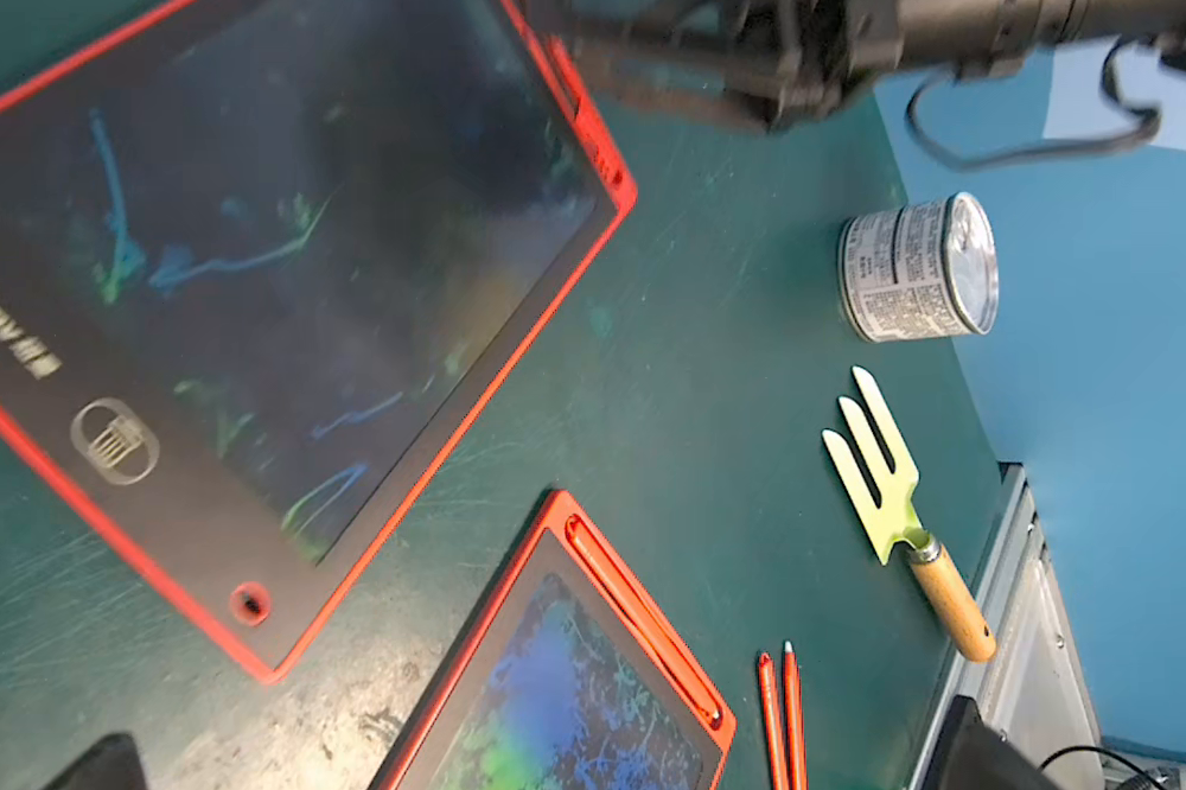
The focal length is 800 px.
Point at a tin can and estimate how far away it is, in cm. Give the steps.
Pixel: (916, 265)
Edges: (912, 206), (925, 339)
Apparent span = √((925 - 912)² + (339 - 206)²) = 134 px
Real span ≈ 6.9 cm
Depth = focal length × real span / apparent span = 800 × 6.9 / 134 = 41.2 cm
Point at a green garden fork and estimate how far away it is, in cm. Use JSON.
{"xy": [900, 516], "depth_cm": 45.9}
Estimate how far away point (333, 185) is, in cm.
23.4
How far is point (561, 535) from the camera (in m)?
0.280
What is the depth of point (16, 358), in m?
0.176
